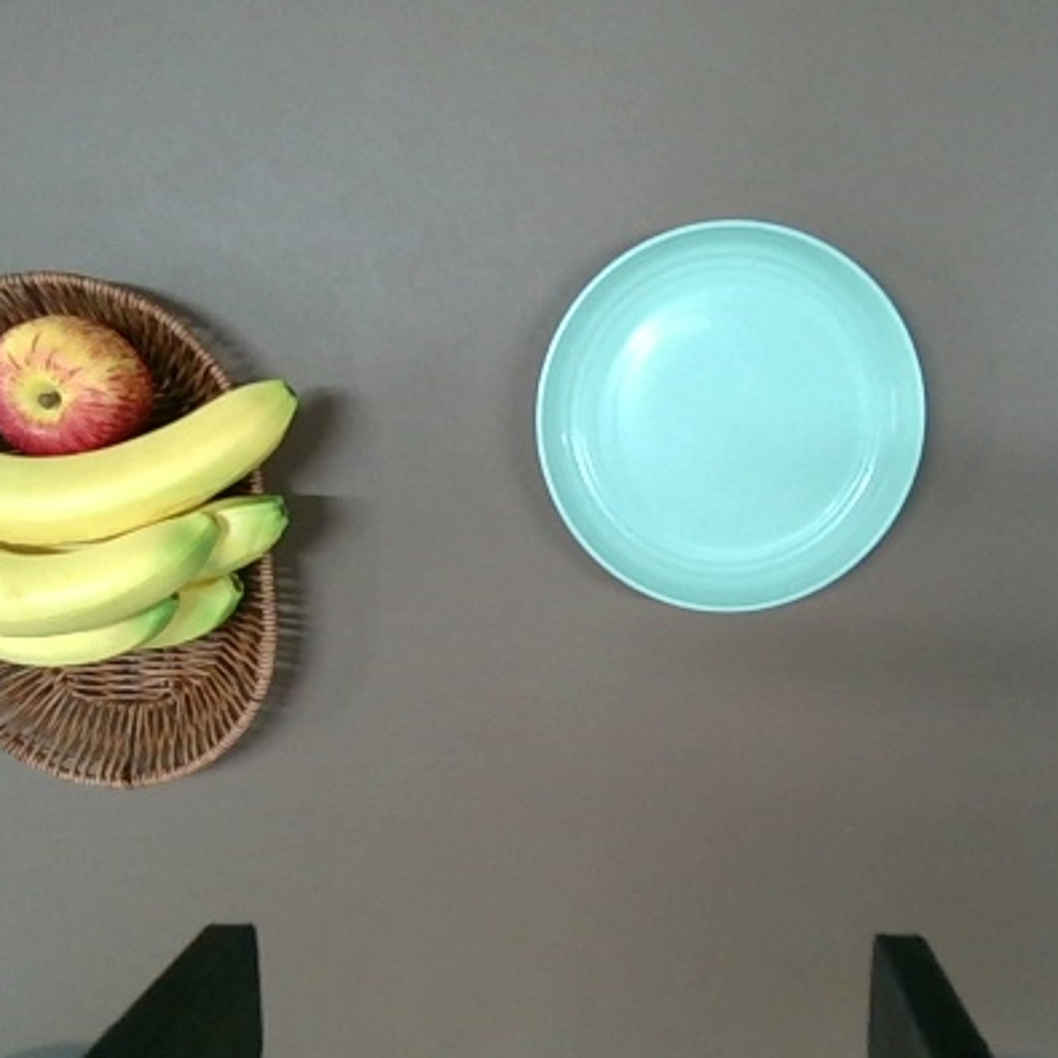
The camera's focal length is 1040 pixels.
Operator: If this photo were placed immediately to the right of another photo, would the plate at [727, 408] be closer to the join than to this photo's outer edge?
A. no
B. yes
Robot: A
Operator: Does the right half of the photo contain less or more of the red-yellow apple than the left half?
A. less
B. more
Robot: A
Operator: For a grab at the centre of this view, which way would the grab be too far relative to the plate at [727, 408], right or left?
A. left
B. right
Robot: A
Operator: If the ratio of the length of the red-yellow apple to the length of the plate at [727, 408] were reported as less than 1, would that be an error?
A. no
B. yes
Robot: A
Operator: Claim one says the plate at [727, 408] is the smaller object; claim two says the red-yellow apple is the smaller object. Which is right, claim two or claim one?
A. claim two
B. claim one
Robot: A
